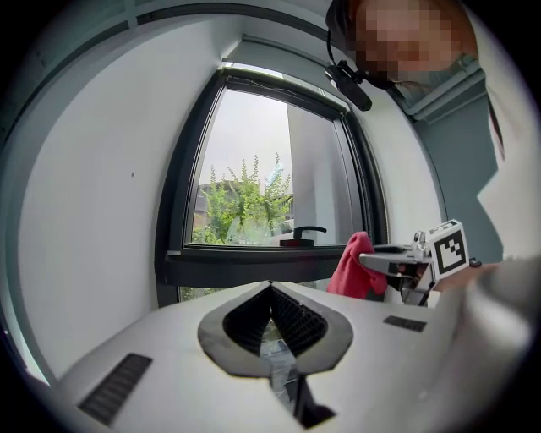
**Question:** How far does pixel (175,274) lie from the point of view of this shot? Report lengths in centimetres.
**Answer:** ~24.6cm.

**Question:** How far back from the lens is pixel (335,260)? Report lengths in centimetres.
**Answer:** ~37.7cm.

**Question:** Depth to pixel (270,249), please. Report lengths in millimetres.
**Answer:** ~339mm.

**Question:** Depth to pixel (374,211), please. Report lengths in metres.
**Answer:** ~0.467m.

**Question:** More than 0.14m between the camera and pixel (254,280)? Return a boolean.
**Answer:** True

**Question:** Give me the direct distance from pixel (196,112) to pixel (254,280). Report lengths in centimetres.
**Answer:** ~51.8cm.

